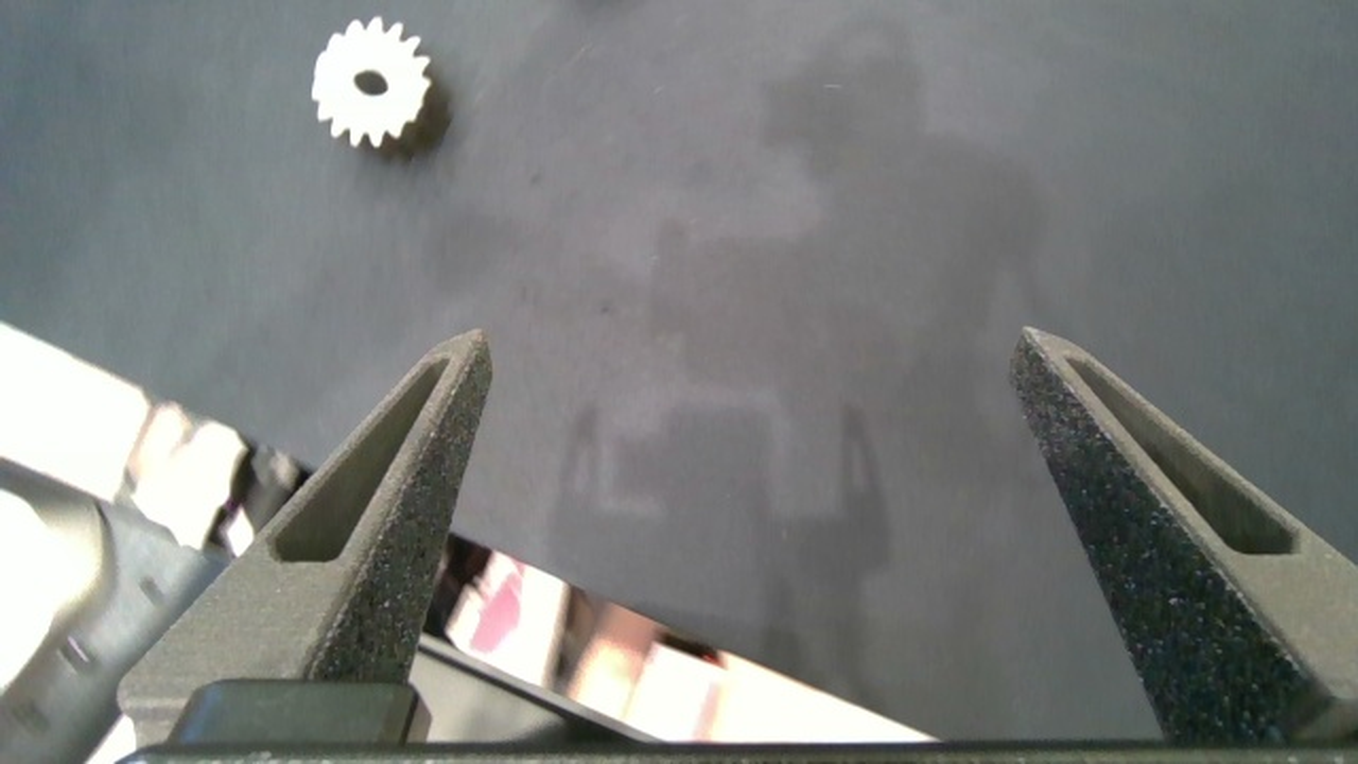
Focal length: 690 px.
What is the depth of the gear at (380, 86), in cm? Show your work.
True span ≈ 4.4 cm
Edges: (316, 62), (425, 103)
Apparent span = √((425 - 316)² + (103 - 62)²) = 116 px
Distance = focal length × true span / apparent span = 690 × 4.4 / 116 = 26.2 cm
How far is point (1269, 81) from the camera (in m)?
0.265
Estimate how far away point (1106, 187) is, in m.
0.266
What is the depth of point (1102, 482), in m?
0.097
